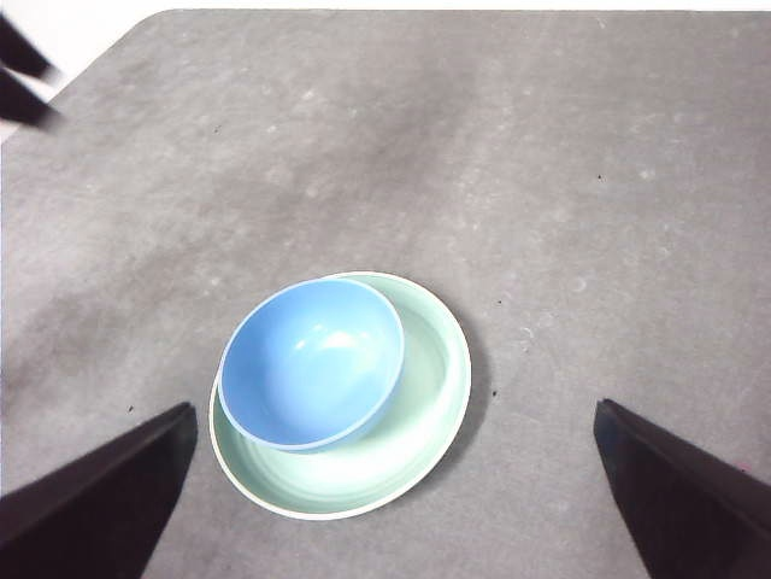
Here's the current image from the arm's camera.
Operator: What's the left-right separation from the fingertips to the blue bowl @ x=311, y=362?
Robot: Maybe 6.9 centimetres left.
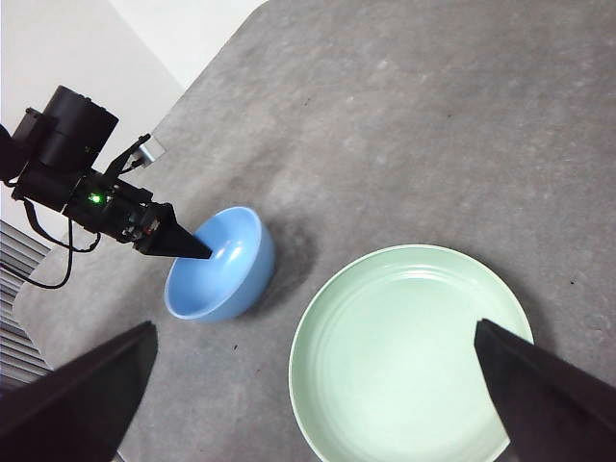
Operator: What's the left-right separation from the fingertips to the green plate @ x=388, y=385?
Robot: Maybe 5.9 centimetres right.
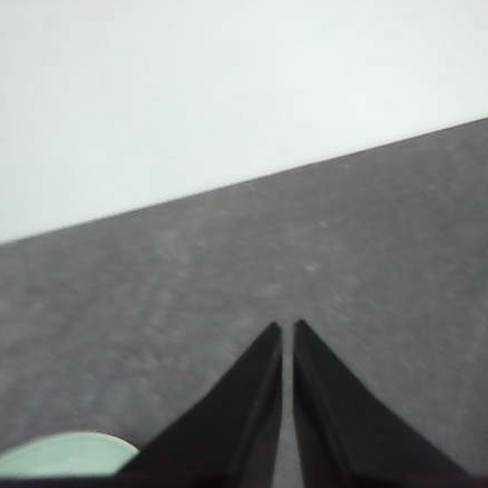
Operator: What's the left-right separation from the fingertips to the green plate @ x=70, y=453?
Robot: Maybe 14.8 centimetres left.
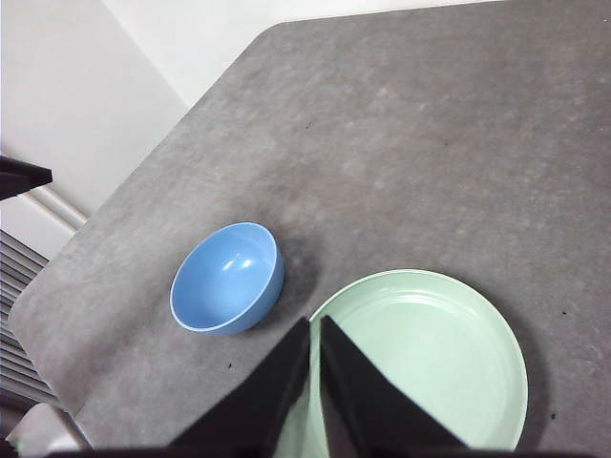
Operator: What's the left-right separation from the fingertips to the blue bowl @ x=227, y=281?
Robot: Maybe 10.4 centimetres left.
